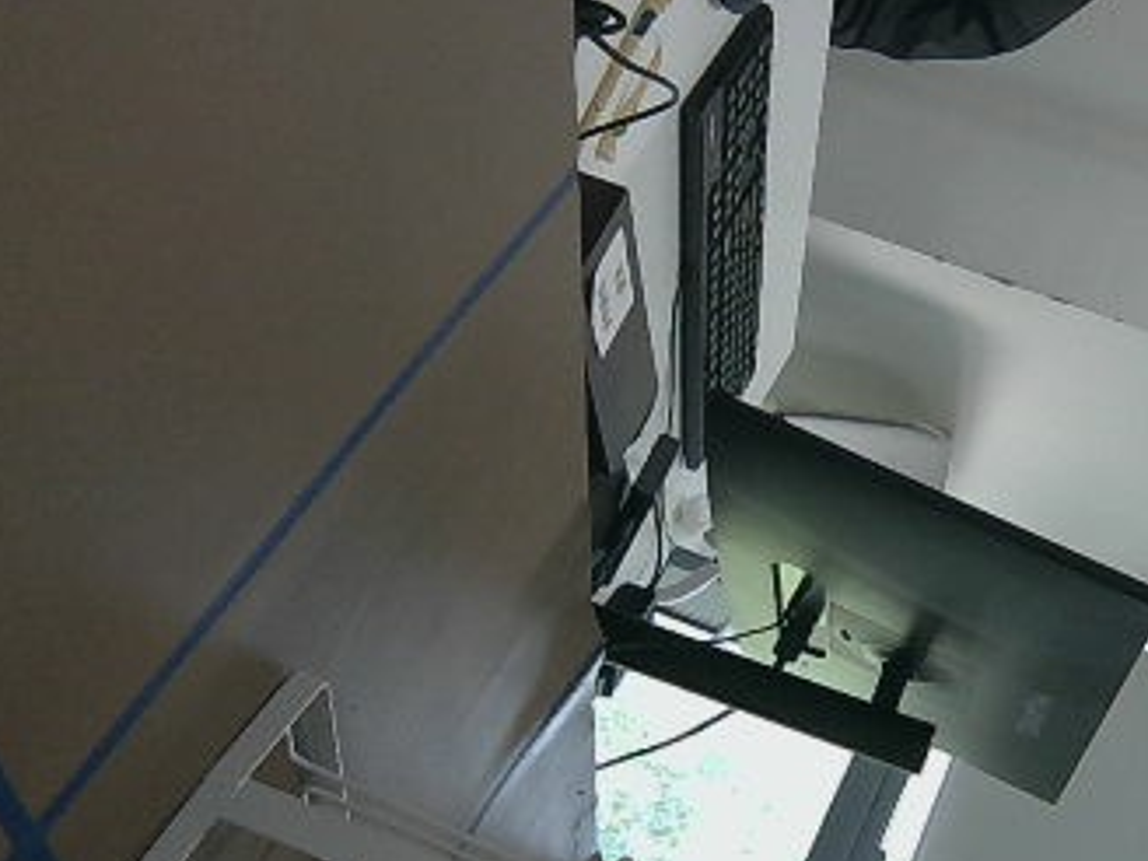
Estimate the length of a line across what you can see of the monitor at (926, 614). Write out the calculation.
Actual size ≈ 31.0 cm
Edges: (715, 520), (1111, 698)
Size in the image = sqrt((1111 - 715)^2 + (698 - 520)^2) = 434 px
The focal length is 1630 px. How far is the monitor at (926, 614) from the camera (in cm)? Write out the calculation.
Distance from the camera = focal length * actual size / size in the image = 1630 * 31.0 / 434 = 116.4 cm
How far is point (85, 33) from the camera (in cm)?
42.9
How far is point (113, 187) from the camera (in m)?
0.463
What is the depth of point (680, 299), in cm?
135.7
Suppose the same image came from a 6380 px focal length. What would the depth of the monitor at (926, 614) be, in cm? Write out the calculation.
Distance from the camera = focal length * actual size / size in the image = 6380 * 31.0 / 434 = 455.7 cm
